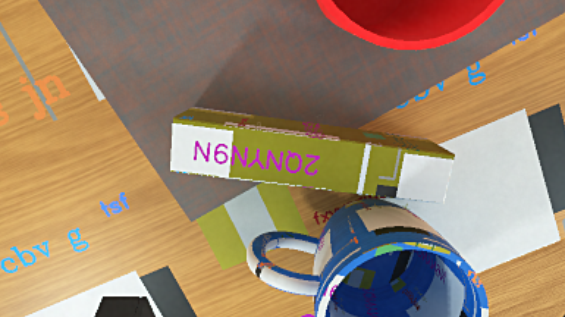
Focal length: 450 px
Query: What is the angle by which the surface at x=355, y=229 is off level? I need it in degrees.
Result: 88°
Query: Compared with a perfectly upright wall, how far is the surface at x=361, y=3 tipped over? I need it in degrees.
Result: 90°
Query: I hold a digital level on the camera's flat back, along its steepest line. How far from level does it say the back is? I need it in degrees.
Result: 12°
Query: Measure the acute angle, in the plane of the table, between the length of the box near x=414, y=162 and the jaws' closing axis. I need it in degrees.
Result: 8°
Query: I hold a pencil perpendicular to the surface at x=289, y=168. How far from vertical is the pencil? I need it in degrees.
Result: 0°
